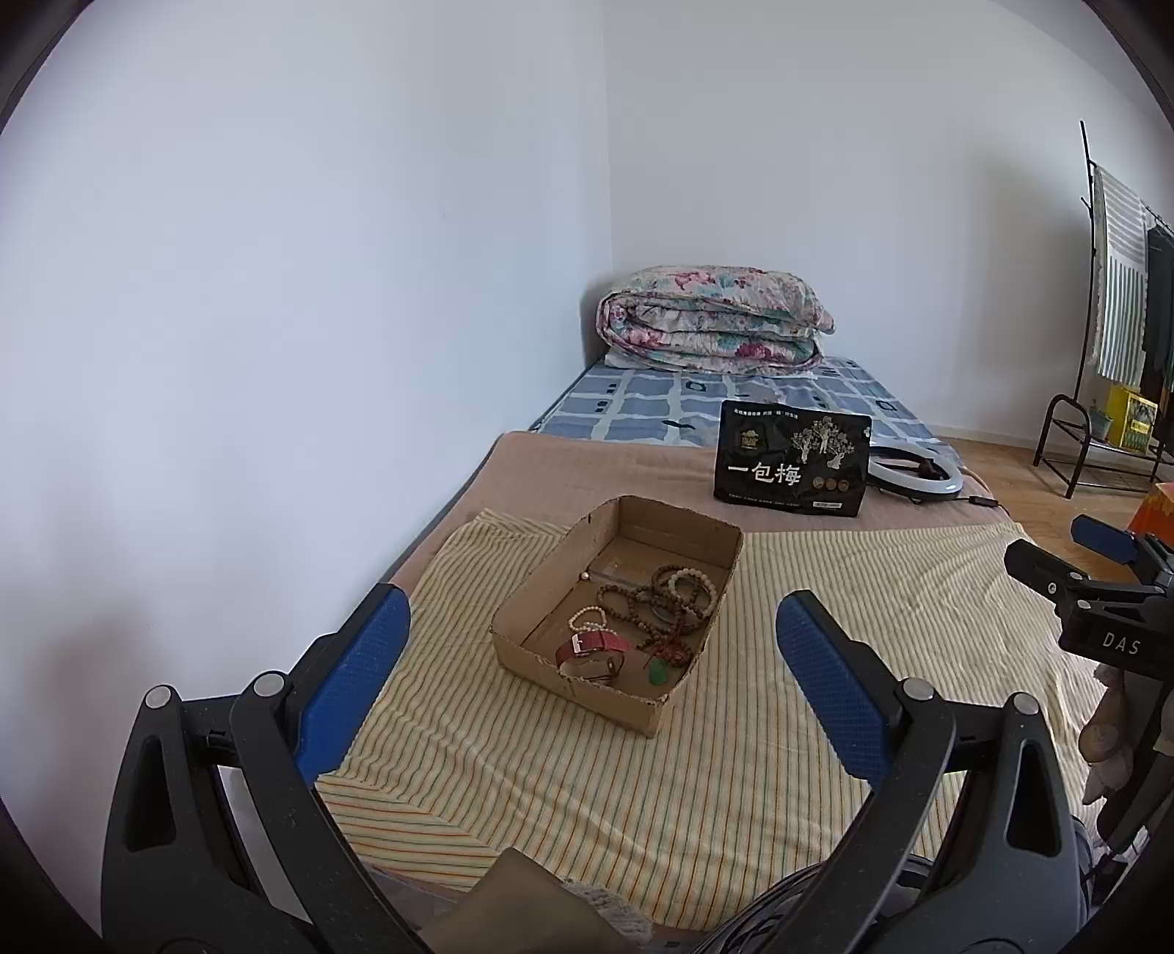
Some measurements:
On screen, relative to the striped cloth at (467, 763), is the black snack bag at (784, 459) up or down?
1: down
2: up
2
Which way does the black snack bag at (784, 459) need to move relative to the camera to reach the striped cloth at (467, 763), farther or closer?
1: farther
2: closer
2
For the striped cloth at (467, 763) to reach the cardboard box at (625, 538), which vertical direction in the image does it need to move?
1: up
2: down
1
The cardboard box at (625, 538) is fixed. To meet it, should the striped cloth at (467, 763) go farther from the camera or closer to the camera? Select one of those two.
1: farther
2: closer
1
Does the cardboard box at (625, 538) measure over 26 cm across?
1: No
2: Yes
1
